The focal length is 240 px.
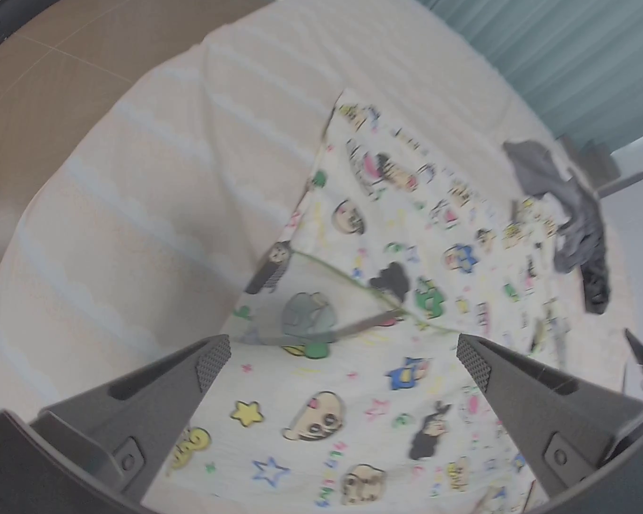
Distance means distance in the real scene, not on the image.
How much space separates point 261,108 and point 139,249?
0.19 m

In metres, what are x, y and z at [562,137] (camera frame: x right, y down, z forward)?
(1.688, -0.770, 1.087)

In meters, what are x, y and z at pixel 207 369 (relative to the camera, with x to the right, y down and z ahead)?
(-0.045, 0.045, 0.091)

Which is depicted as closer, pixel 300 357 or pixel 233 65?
pixel 300 357

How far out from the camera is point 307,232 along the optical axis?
211 mm

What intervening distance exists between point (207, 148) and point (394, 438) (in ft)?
1.03

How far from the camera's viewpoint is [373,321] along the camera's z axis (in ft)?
0.69

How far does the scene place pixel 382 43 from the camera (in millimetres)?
379

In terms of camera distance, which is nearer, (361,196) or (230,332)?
(230,332)

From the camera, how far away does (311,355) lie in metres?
0.18

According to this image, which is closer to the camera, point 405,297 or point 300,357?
point 300,357

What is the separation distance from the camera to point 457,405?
0.757 feet

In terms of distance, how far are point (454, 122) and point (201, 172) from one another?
1.496 ft

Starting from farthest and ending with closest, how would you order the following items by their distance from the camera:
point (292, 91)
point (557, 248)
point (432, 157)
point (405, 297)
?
point (557, 248) → point (432, 157) → point (292, 91) → point (405, 297)

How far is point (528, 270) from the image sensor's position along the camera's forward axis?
0.35 m

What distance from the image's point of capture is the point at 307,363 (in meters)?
0.17

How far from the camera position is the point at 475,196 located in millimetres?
339

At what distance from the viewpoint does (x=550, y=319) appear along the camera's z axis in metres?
0.35

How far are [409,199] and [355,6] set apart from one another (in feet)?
1.77

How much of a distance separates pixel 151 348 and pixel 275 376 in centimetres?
9.0

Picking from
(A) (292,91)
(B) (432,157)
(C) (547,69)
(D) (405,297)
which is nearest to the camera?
(D) (405,297)

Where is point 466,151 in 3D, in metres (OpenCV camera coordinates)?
(0.265, -0.187, 0.374)

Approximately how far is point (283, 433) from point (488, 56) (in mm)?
1659
